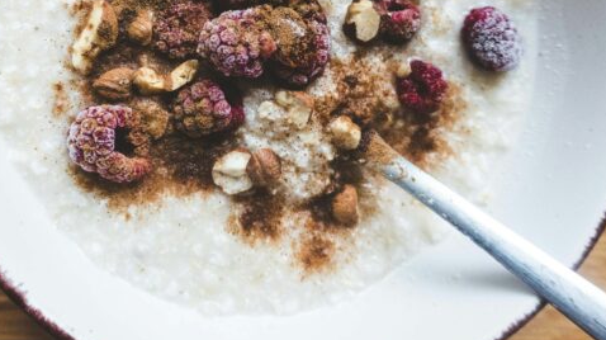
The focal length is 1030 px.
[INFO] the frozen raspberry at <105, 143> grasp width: 1.9 centimetres
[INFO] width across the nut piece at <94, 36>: 0.9 centimetres
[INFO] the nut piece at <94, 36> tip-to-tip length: 1.9 centimetres
